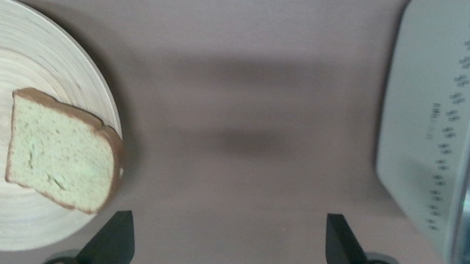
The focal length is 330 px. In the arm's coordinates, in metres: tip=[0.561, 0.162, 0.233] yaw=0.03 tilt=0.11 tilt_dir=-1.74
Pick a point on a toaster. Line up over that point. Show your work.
Toaster: pixel (450, 149)
Going straight down, the gripper lands at: (247, 109)
Gap right in the picture ≈ 0.154 m
Gap up in the picture ≈ 0.007 m, after correcting for the viewing angle (in raw pixels, the point is below the landing spot)
Picture right, in the arm's axes = (cos(yaw), sin(yaw)) = (cos(0.03), sin(0.03)) = (1.000, 0.030)
Picture up, in the arm's axes = (-sin(yaw), cos(yaw)) = (-0.030, 1.000)
Move = gap right × picture right + gap up × picture up = 0.154 × (1.000, 0.030) + 0.007 × (-0.030, 1.000) = (0.154, 0.012) m
Target = tip + move = (0.561, 0.162) + (0.154, 0.012) = (0.715, 0.174) m
Length of the move = √(0.154² + 0.012²) = 0.154 m
Already lined up (within 0.02 m)? 0.154 ≥ 0.02, so no
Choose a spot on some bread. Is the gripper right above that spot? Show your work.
Bread: pixel (64, 156)
Going straight down, the gripper lands at: (247, 109)
Gap right in the picture ≈ -0.202 m
Gap up in the picture ≈ -0.043 m
Picture right, in the arm's axes = (cos(yaw), sin(yaw)) = (cos(0.03), sin(0.03)) = (1.000, 0.030)
Picture up, in the arm's axes = (-sin(yaw), cos(yaw)) = (-0.030, 1.000)
Move = gap right × picture right + gap up × picture up = -0.202 × (1.000, 0.030) + (-0.043) × (-0.030, 1.000) = (-0.201, -0.049) m
Target = tip + move = (0.561, 0.162) + (-0.201, -0.049) = (0.360, 0.113) m
Length of the move = √((-0.201)² + (-0.049)²) = 0.207 m
Lined up (within 0.02 m)? 0.207 ≥ 0.02, so no
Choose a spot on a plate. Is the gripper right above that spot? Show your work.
Plate: pixel (27, 52)
Going straight down, the gripper lands at: (247, 109)
Gap right in the picture ≈ -0.243 m
Gap up in the picture ≈ 0.071 m
Picture right, in the arm's axes = (cos(yaw), sin(yaw)) = (cos(0.03), sin(0.03)) = (1.000, 0.030)
Picture up, in the arm's axes = (-sin(yaw), cos(yaw)) = (-0.030, 1.000)
Move = gap right × picture right + gap up × picture up = -0.243 × (1.000, 0.030) + 0.071 × (-0.030, 1.000) = (-0.245, 0.064) m
Target = tip + move = (0.561, 0.162) + (-0.245, 0.064) = (0.316, 0.226) m
Length of the move = √((-0.245)² + 0.064²) = 0.253 m
Lined up (within 0.02 m)? 0.253 ≥ 0.02, so no
